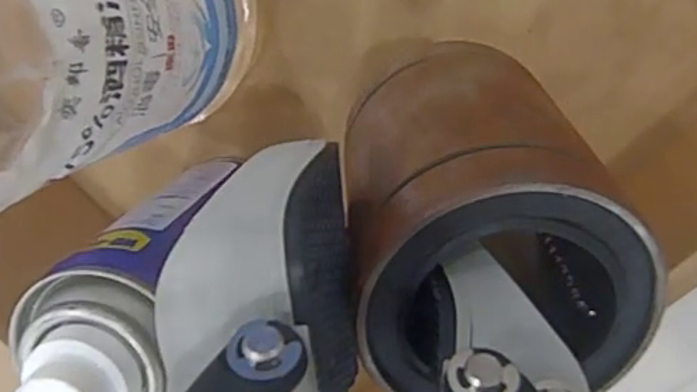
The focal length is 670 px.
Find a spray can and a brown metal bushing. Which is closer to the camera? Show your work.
Spray can: pixel (95, 340), depth ≈ 13.2 cm
Brown metal bushing: pixel (490, 193), depth ≈ 11.0 cm
Depths: 11.0 < 13.2
Answer: brown metal bushing
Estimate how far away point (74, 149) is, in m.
0.124
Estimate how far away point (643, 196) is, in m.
0.194
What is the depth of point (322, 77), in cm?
21.6
